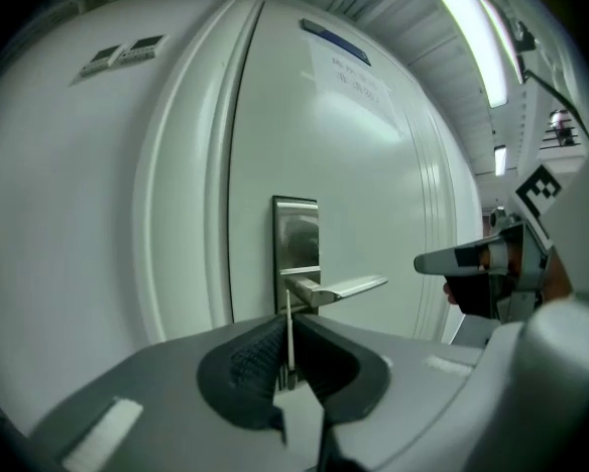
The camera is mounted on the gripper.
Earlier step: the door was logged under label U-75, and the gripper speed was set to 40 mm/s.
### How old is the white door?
I can't tell the door's age from the photo.

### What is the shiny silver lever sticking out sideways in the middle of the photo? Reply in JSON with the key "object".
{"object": "door handle"}

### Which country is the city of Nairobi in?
Nairobi is in Kenya.

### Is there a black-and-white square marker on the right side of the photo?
Yes, there is.

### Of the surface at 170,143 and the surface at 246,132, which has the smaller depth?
the surface at 170,143

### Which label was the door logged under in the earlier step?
The door was logged under label U-75.

